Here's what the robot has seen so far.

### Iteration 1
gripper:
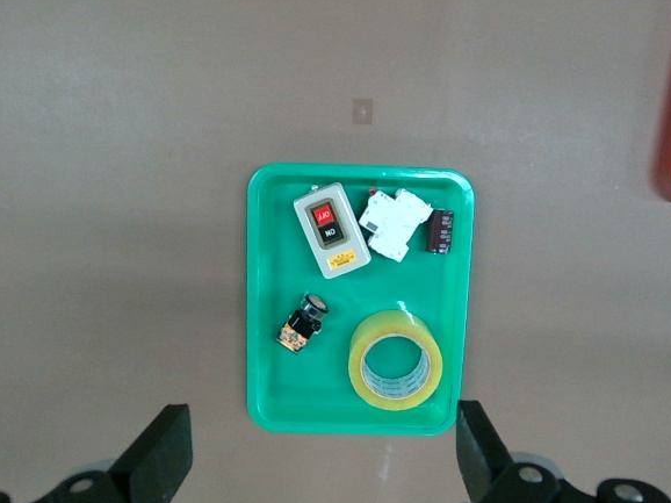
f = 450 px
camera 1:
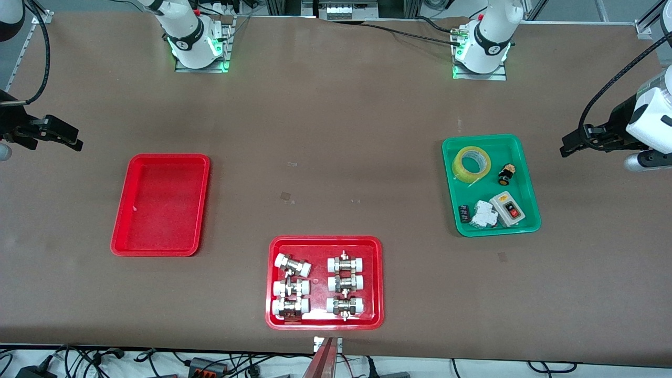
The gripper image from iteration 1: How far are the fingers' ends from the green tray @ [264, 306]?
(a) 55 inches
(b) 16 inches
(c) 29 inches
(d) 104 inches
(b)

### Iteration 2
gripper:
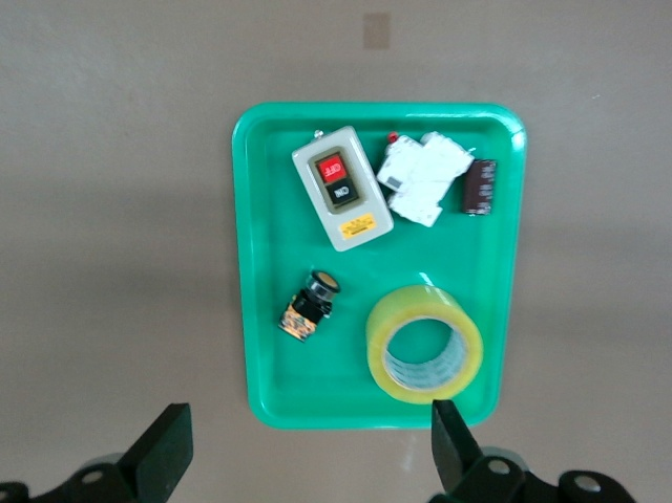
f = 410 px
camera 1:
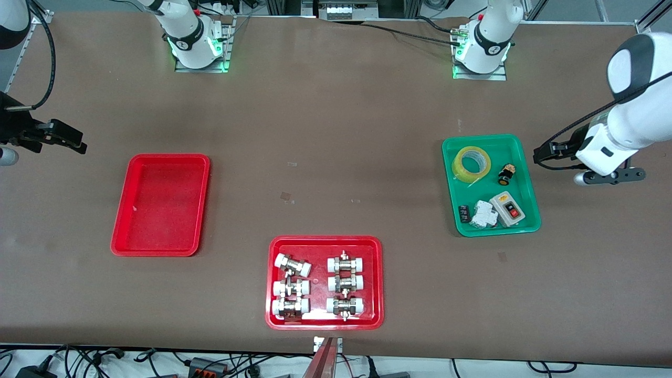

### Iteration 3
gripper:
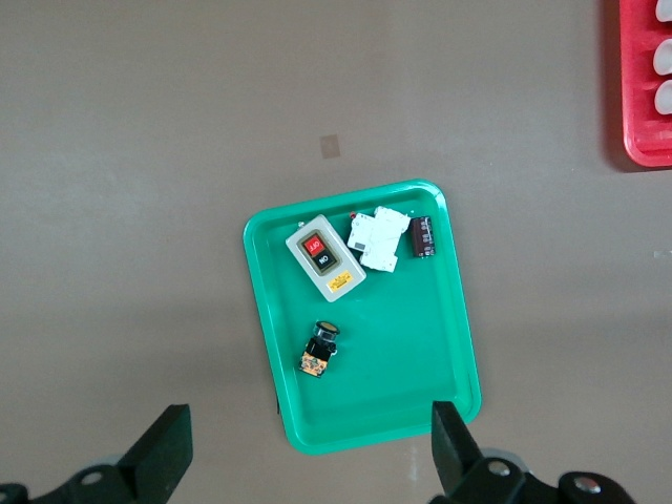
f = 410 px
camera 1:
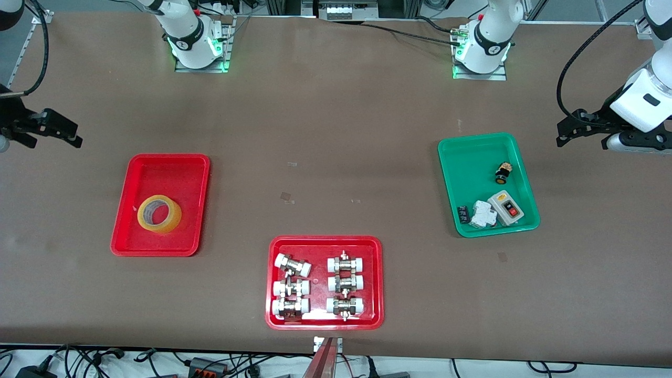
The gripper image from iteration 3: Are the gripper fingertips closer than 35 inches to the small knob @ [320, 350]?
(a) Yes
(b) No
(a)
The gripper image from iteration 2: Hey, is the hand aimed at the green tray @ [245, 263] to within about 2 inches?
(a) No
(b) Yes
(a)
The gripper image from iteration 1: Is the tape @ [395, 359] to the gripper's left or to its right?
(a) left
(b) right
(b)
